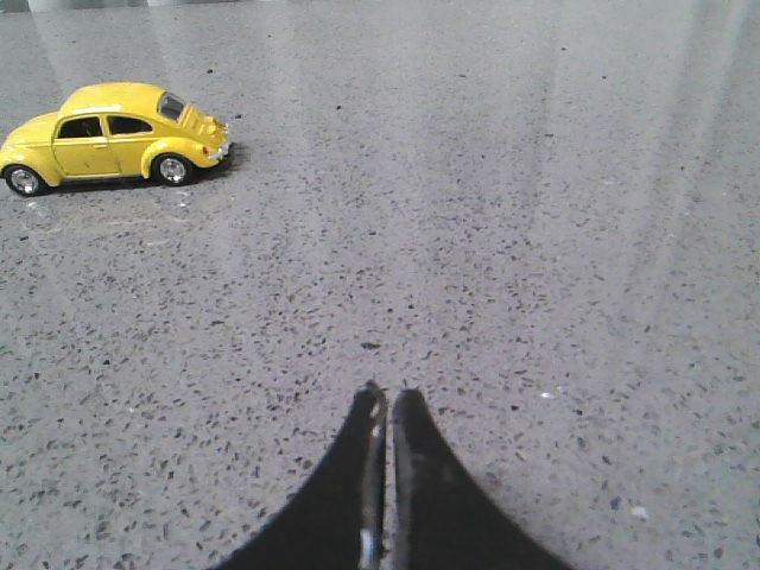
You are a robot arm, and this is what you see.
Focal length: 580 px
Q1. Please say distance from gripper finger tip until the yellow beetle. Reply in plain English.
A1. About 8.7 inches from the yellow beetle.

